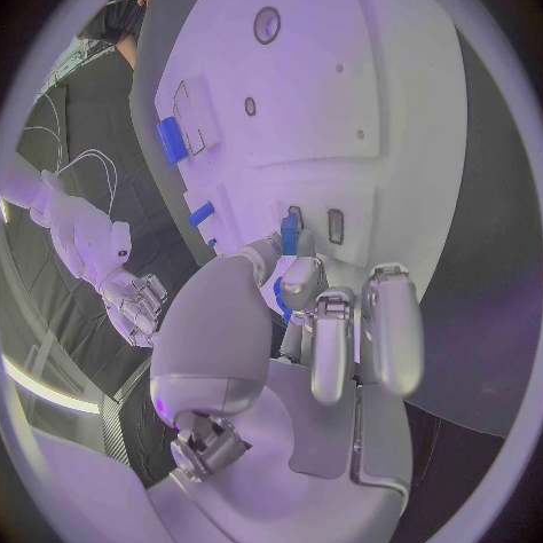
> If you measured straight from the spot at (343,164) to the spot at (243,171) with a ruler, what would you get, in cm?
around 10.1 cm
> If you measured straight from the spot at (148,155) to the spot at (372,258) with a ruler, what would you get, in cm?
around 65.4 cm
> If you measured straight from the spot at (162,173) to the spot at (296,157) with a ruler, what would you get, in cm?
around 47.2 cm
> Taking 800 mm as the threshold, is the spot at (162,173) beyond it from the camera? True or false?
false
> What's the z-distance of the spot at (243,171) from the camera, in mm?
around 146 mm
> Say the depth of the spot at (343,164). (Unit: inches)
around 3.3 in
